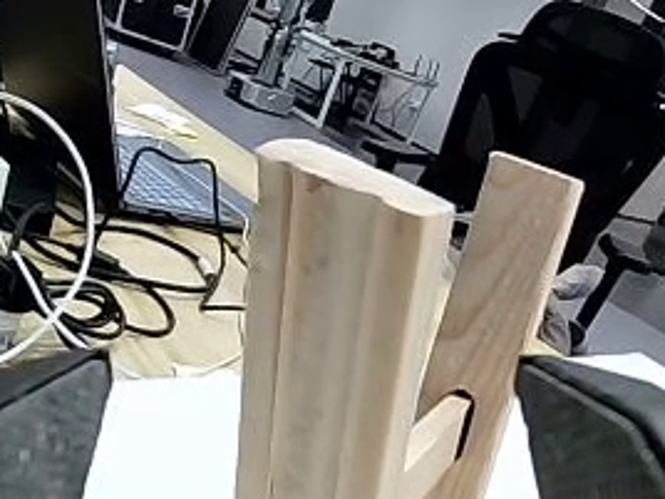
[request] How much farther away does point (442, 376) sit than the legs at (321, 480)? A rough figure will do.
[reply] 9 cm
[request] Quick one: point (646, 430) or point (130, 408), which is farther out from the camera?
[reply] point (130, 408)
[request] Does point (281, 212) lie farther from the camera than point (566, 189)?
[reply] no
